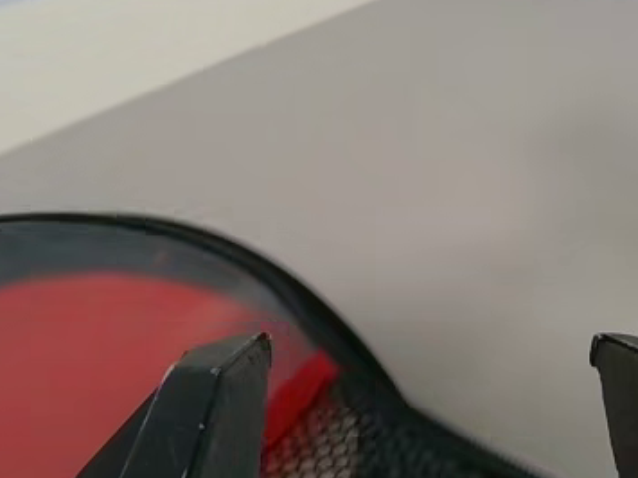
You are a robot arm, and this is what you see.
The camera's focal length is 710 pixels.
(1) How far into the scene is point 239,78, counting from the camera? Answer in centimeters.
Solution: ~44.4 centimeters
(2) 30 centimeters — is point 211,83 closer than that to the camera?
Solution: no
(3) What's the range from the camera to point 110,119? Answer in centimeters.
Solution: ~40.3 centimeters
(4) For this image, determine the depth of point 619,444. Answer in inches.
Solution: ~3.6 inches
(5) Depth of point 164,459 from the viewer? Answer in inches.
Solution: ~2.6 inches
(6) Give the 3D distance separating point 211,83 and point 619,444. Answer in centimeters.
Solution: ~38.2 centimeters
